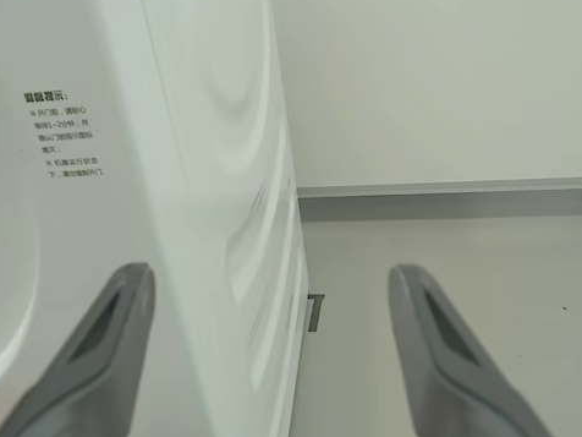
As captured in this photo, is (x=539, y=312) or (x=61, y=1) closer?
(x=61, y=1)

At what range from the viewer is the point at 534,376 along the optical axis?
0.690 meters

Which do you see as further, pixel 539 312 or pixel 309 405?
pixel 539 312

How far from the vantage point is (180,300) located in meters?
0.327

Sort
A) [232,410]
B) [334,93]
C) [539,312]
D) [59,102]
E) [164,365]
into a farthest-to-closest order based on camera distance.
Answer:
[334,93], [539,312], [232,410], [164,365], [59,102]

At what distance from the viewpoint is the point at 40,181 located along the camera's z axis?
28.9cm

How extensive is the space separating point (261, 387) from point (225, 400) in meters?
0.107

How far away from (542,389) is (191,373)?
1.536ft

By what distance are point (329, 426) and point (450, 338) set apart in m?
0.604

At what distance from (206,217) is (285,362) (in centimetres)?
30.3

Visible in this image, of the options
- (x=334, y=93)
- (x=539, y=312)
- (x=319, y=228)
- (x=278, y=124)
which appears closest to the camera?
(x=278, y=124)

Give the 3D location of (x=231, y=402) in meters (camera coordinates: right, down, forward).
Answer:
(-0.041, 0.128, 0.416)

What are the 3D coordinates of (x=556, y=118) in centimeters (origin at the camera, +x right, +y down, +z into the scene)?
(37.0, -13.9, 86.1)

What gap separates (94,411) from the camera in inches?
2.95

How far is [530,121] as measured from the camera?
34.15 inches

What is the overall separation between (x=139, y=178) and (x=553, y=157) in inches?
29.94

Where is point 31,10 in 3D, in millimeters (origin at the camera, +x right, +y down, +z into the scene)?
(-109, -88, 246)

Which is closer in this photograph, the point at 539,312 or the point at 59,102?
the point at 59,102

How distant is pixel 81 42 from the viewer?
25.2 cm

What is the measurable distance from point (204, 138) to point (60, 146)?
113mm

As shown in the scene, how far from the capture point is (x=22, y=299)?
1.125 ft

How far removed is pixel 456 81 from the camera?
848 millimetres

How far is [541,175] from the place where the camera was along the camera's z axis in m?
0.913
